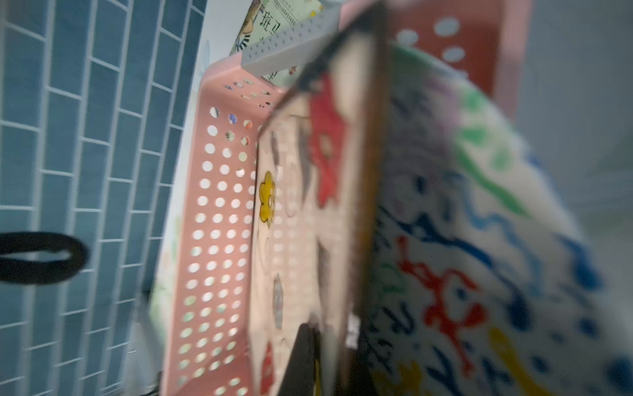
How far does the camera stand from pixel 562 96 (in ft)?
0.373

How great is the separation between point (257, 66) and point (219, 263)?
0.558 feet

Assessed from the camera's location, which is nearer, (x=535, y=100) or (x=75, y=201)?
(x=535, y=100)

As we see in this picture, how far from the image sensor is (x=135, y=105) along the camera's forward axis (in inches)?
16.45

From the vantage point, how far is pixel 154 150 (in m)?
0.464

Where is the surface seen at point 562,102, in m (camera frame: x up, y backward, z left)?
(0.049, -0.114, -0.124)

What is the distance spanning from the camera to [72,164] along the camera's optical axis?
38.6 centimetres

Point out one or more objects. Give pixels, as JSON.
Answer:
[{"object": "plate", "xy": [298, 223]}]

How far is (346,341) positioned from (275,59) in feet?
0.495

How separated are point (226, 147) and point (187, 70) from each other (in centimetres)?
36.9

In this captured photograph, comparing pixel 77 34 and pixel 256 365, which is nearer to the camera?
pixel 256 365

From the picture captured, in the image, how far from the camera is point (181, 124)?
480 millimetres

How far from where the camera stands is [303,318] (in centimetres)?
9.5

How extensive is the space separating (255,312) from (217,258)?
65 millimetres

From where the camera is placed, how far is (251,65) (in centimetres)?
15.3

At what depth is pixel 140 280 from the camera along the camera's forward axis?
21.12 inches

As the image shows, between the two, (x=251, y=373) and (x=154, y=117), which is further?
(x=154, y=117)

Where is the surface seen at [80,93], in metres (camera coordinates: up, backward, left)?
(0.170, -0.364, 0.393)
